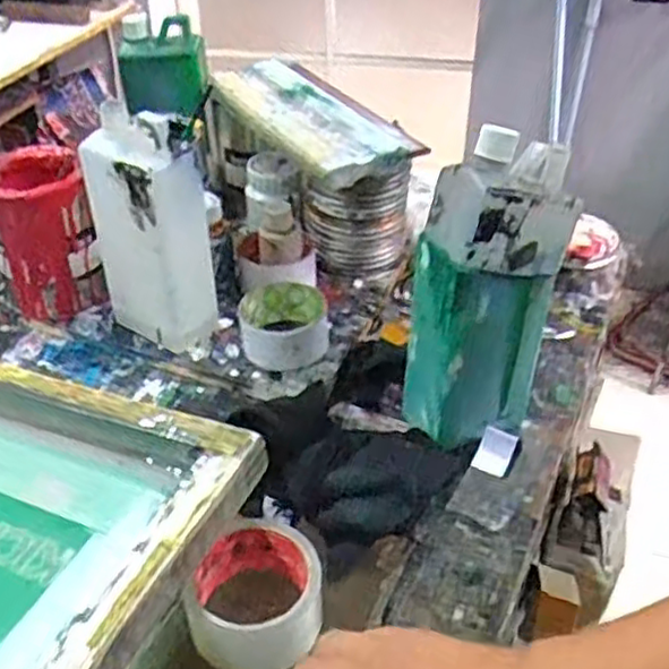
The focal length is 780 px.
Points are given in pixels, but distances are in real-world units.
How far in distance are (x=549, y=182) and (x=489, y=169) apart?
0.08 metres

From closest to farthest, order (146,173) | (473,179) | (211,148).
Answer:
(473,179), (146,173), (211,148)

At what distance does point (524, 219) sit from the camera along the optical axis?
54.7 centimetres

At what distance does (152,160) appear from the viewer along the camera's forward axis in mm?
634

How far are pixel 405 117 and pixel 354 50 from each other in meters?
0.36

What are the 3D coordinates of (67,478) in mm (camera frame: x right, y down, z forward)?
(-208, 112, 589)

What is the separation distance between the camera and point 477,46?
7.112 ft

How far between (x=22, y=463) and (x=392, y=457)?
30.0cm

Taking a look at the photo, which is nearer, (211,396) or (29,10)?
(211,396)

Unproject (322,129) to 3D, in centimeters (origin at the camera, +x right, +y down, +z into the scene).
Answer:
(-1.3, -19.9, 75.9)

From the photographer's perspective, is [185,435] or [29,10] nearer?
[185,435]

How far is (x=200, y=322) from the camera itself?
735 millimetres

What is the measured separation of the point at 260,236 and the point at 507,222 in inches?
12.15

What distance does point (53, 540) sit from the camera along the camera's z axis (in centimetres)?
53.7

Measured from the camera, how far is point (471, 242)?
548 mm

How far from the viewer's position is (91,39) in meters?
1.92

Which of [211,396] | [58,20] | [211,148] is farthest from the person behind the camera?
[58,20]

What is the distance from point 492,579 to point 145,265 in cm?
39.6

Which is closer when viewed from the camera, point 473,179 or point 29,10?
point 473,179

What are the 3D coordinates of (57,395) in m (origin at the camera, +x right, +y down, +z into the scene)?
(-0.225, 0.050, 0.617)

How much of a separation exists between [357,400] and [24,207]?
35.5cm

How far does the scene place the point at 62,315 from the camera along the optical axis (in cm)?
78.8

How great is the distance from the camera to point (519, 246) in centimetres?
55.6
